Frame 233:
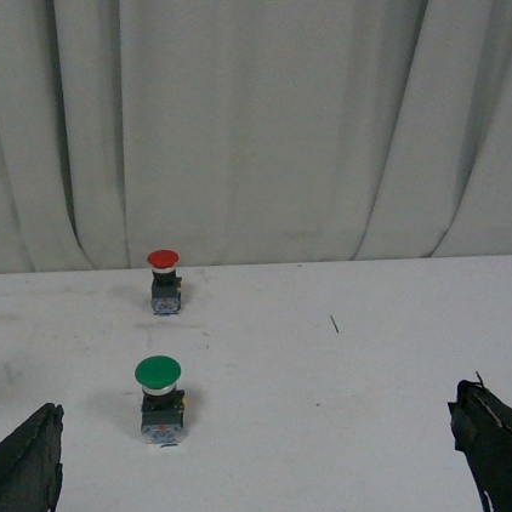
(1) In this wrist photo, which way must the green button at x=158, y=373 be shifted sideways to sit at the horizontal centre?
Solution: right
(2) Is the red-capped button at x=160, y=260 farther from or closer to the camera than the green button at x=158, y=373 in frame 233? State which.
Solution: farther
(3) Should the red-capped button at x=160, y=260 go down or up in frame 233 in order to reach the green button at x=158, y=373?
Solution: down
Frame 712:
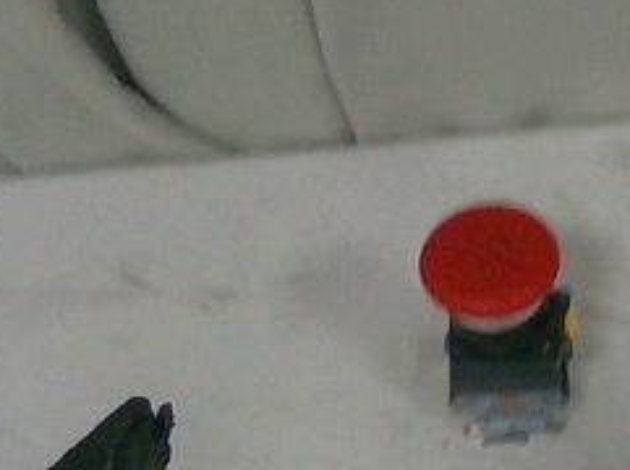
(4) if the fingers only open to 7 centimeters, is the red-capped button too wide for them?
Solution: no
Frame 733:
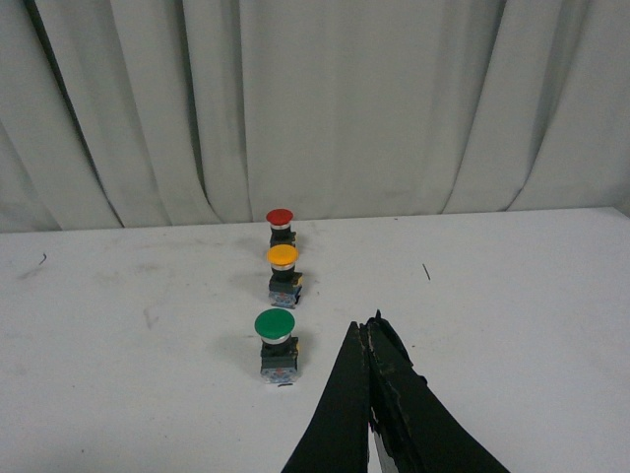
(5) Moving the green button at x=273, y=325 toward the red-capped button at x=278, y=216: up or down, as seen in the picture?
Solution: up
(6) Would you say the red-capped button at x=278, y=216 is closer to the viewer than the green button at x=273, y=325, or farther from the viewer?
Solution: farther
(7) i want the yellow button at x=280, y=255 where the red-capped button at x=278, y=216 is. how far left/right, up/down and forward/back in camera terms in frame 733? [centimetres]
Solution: 1.0 centimeters left / 5.2 centimeters up / 8.1 centimeters forward
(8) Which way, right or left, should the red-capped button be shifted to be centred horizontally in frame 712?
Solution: left
